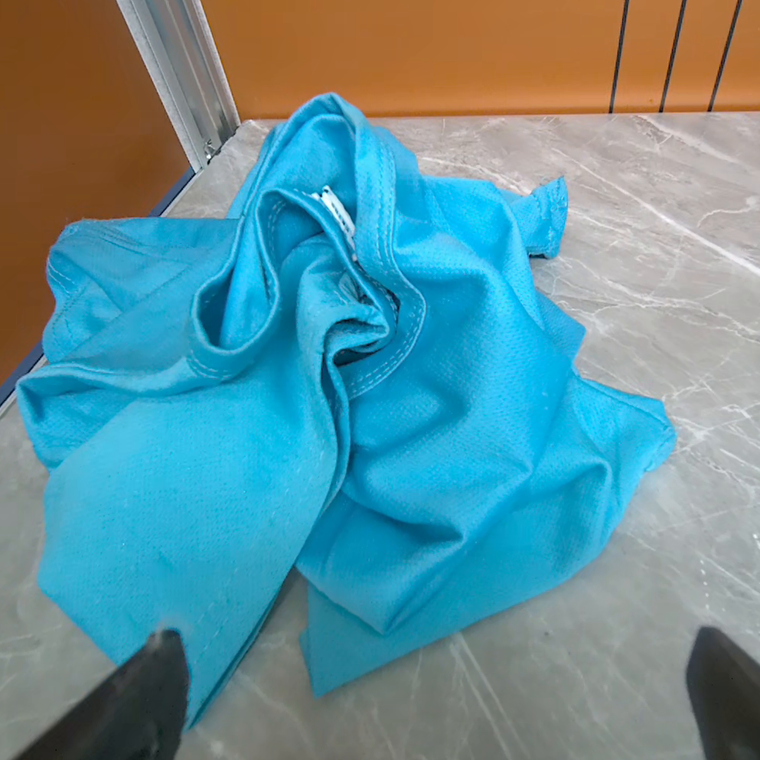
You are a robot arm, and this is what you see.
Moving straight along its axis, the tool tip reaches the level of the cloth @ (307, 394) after 8.3 centimeters.
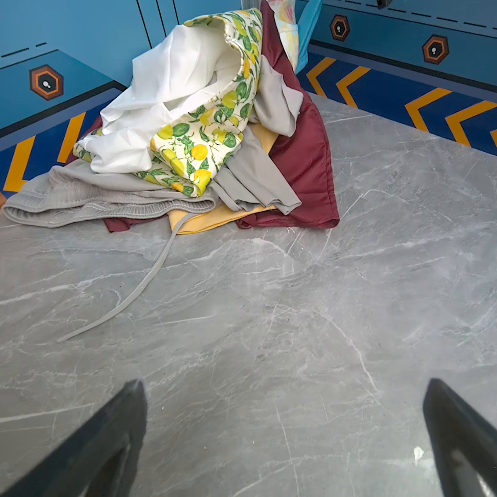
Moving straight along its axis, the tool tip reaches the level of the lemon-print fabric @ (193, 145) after 32.6 centimeters.
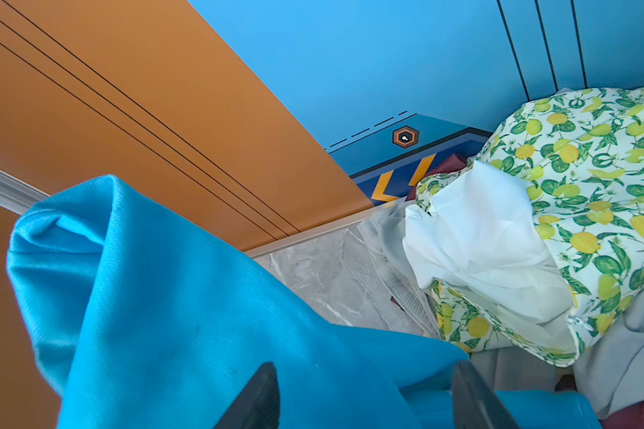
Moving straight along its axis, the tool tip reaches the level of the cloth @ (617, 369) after 14.5 centimeters.
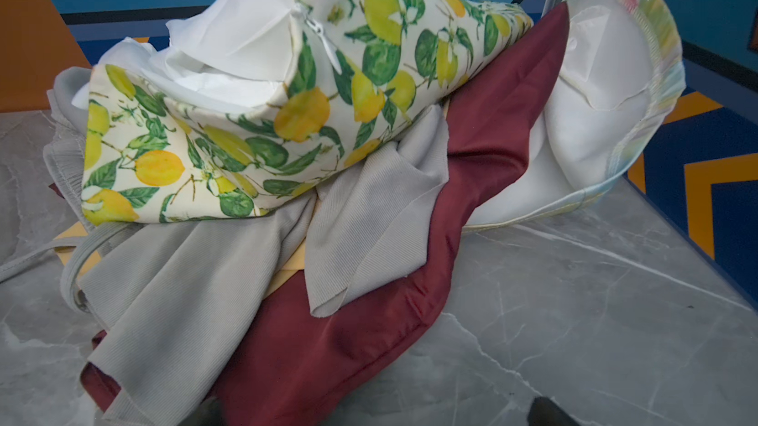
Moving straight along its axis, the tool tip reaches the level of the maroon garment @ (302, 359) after 5.4 centimeters.
